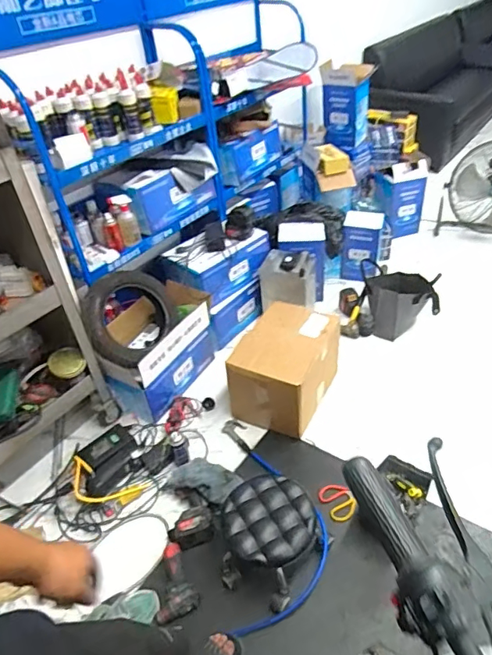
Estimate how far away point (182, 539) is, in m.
1.421
